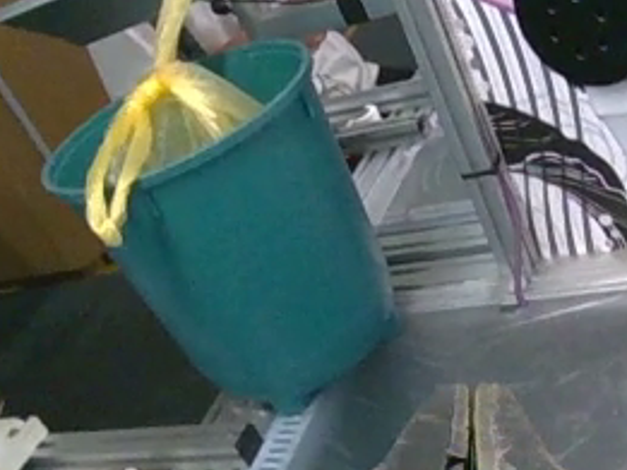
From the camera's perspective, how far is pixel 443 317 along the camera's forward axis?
91.6cm

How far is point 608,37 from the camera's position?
384 millimetres

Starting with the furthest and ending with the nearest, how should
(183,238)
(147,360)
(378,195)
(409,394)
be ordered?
(147,360)
(378,195)
(409,394)
(183,238)

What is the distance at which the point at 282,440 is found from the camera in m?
0.873

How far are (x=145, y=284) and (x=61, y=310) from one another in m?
2.764

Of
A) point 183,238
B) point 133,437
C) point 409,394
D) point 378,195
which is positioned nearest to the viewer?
point 183,238

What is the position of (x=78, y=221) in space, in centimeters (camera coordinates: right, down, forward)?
(-85.4, -4.4, 364.2)

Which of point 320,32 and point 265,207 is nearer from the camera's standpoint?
point 265,207

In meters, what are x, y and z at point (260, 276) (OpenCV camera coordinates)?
(-0.042, 0.036, 0.811)

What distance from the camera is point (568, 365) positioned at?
30.54 inches

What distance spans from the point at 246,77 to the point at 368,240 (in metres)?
0.196

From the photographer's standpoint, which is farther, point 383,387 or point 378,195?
point 378,195

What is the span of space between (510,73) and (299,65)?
18.9 cm

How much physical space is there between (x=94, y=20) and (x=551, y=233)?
0.532m

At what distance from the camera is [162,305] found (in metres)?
0.841

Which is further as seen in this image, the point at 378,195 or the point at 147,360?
the point at 147,360

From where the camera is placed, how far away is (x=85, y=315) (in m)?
3.361

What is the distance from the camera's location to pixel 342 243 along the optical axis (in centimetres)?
85.4

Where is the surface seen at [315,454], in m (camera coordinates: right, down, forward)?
(0.003, 0.195, 0.832)

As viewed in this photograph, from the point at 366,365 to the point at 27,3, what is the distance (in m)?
0.489

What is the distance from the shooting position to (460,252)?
1.009 metres

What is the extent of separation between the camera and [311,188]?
2.671 ft

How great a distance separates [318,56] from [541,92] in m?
1.010
